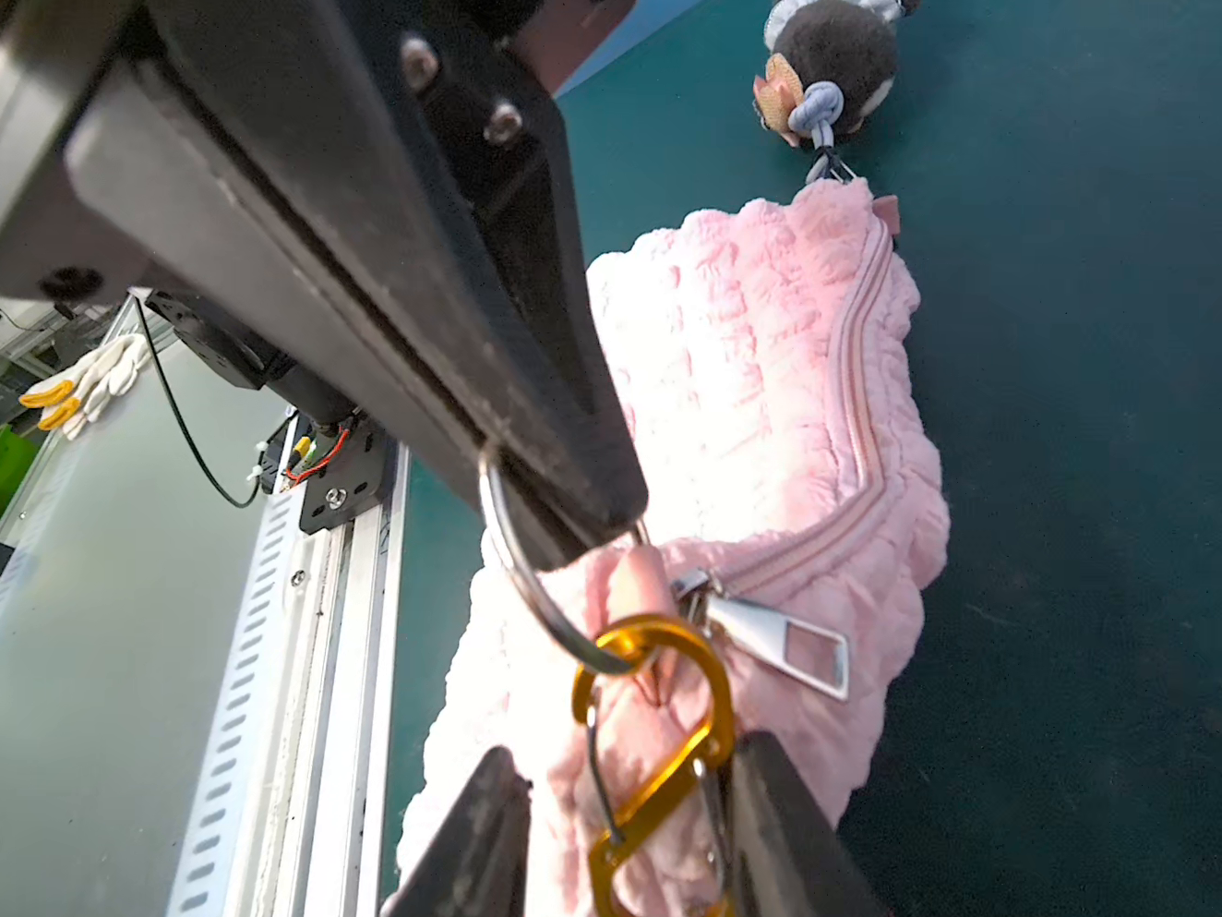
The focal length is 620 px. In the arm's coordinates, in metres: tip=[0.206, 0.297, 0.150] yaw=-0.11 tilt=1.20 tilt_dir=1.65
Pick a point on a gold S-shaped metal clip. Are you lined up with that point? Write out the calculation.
Gold S-shaped metal clip: pixel (650, 792)
Going straight down, the gripper lands at: (616, 794)
Error right in the image: about 0.006 m
Error up in the image: about 0.000 m
Image right, in the arm's axes = (cos(yaw), sin(yaw)) = (cos(-0.11), sin(-0.11)) = (0.994, -0.110)
Image up, in the arm's axes = (-sin(yaw), cos(yaw)) = (0.110, 0.994)
Move = error right * image right + error up * image up = 0.006 * (0.994, -0.110) + 0.000 * (0.110, 0.994) = (0.006, -0.001) m
Goal = tip + move = (0.206, 0.297) + (0.006, -0.001) = (0.212, 0.296) m
Distance to move = sqrt(0.006^2 + (-0.001)^2) = 0.006 m
Lined up (within 0.02 m)? 0.006 < 0.02, so yes
